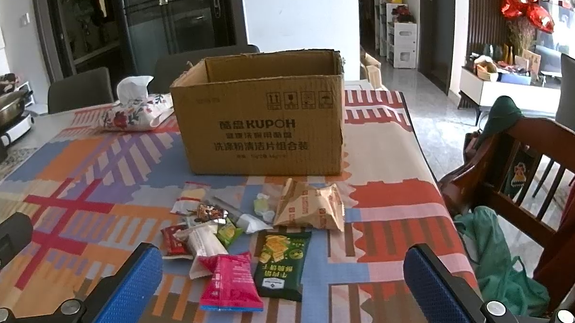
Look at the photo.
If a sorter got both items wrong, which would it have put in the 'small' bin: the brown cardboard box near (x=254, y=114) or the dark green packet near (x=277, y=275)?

the brown cardboard box

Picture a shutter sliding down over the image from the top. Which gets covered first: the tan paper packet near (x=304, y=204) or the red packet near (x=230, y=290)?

the tan paper packet

